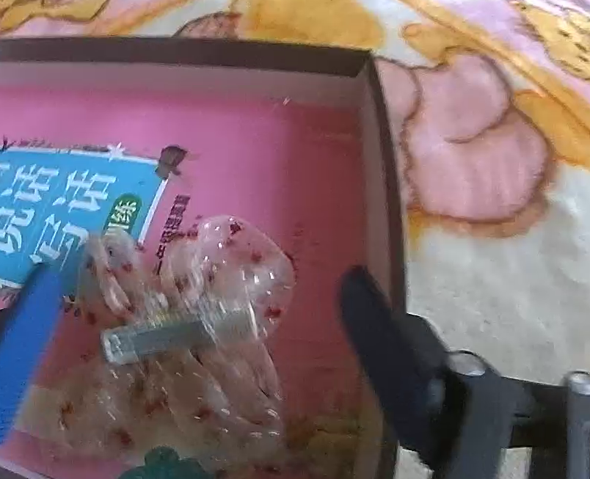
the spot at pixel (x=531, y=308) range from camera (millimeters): 180
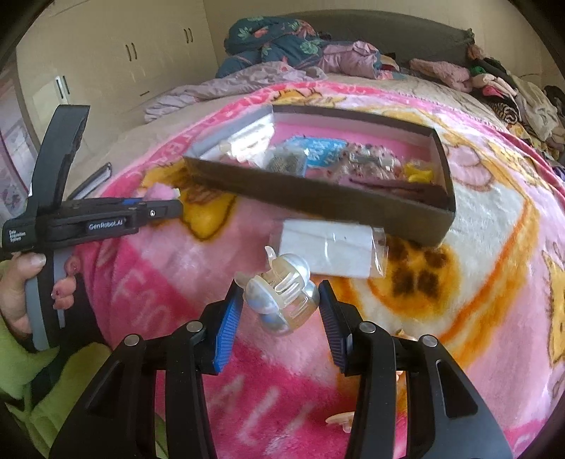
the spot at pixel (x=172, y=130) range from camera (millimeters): 563
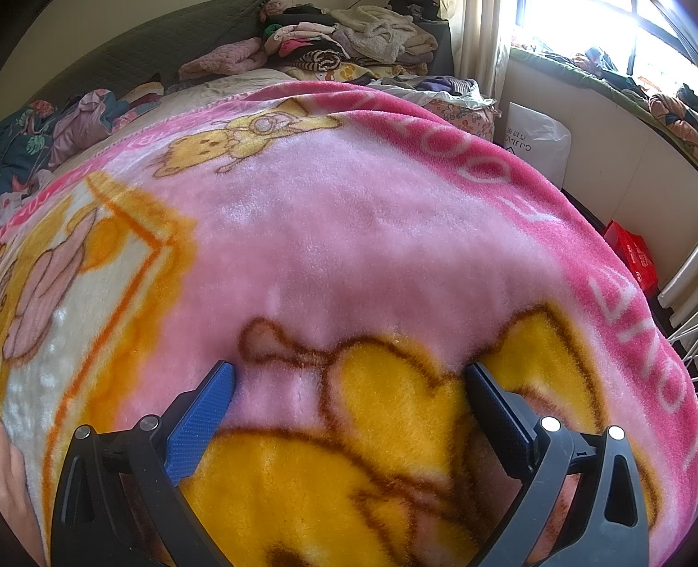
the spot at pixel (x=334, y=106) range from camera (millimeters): 284
